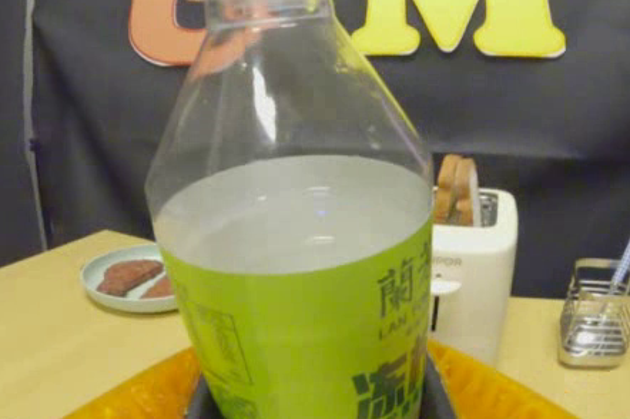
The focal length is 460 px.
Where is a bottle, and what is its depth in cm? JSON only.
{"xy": [291, 194], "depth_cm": 8.5}
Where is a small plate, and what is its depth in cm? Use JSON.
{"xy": [101, 262], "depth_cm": 61.4}
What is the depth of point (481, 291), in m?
0.378
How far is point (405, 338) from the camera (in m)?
0.099
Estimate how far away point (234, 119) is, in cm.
8.9
